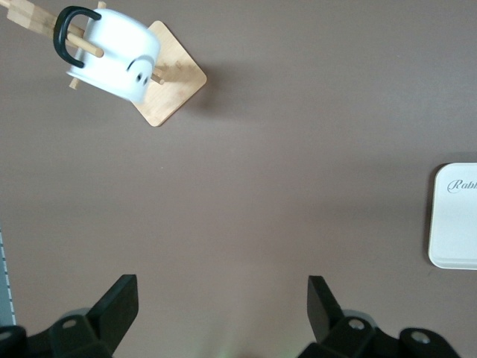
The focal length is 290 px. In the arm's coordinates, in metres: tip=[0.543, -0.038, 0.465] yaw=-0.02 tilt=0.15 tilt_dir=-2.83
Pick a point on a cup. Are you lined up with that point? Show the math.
Cup: at (123, 71)
Going straight down, the gripper lands at: (266, 181)
Error right in the picture ≈ -0.150 m
Error up in the picture ≈ 0.170 m
Picture right, in the arm's axes = (cos(yaw), sin(yaw)) = (cos(-0.02), sin(-0.02)) = (1.000, -0.020)
Picture up, in the arm's axes = (-sin(yaw), cos(yaw)) = (0.020, 1.000)
Move = error right · picture right + error up · picture up = -0.150 · (1.000, -0.020) + 0.170 · (0.020, 1.000) = (-0.147, 0.173) m
Target = tip + move = (0.543, -0.038) + (-0.147, 0.173) = (0.396, 0.135) m
Distance to move = √((-0.147)² + 0.173²) = 0.227 m
Lined up (within 0.02 m)? 0.227 ≥ 0.02, so no
